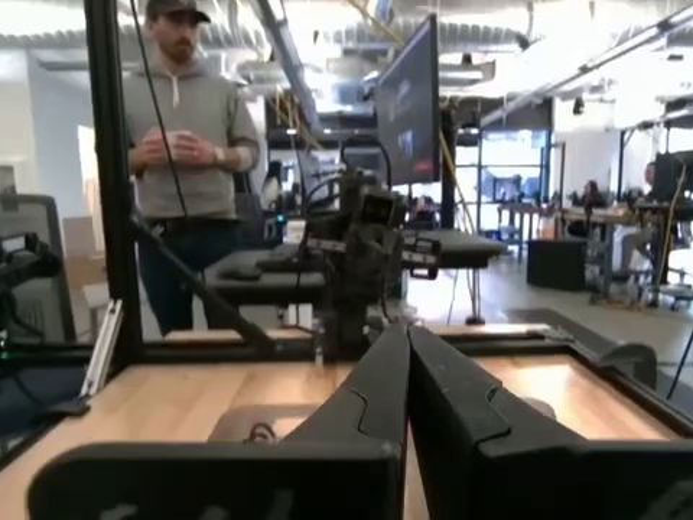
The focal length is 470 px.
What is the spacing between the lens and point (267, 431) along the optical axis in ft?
1.372

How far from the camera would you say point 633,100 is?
18.138 feet

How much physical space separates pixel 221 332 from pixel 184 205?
0.880 metres

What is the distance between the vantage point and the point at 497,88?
5.803m

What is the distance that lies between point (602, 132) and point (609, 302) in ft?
7.411

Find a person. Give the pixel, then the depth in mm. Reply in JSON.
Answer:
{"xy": [184, 145], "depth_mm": 1530}

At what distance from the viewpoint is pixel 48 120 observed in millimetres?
5052

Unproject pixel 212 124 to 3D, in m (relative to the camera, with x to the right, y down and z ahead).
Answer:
(-0.475, -0.482, 1.699)

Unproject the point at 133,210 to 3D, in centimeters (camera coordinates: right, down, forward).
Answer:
(-33.2, -7.8, 74.6)

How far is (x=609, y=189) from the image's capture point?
562.8cm

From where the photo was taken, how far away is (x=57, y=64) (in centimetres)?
493.3

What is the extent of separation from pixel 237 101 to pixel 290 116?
4046mm

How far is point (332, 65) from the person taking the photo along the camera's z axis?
559.6cm

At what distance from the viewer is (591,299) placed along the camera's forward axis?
193.65 inches

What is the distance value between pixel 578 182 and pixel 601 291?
1.523 m

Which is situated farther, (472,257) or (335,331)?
(472,257)

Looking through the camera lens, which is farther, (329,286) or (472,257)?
(472,257)
